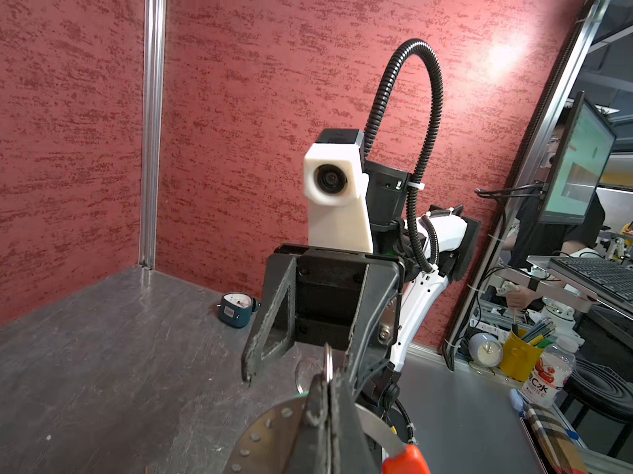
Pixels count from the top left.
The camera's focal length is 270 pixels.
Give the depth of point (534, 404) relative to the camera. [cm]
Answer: Roughly 64.0 cm.
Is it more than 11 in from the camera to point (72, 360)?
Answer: Yes.
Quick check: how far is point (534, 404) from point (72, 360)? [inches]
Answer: Roughly 40.7 in.
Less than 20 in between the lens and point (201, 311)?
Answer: No.
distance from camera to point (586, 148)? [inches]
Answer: Roughly 21.3 in.
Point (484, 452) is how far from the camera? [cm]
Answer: Roughly 54.6 cm.
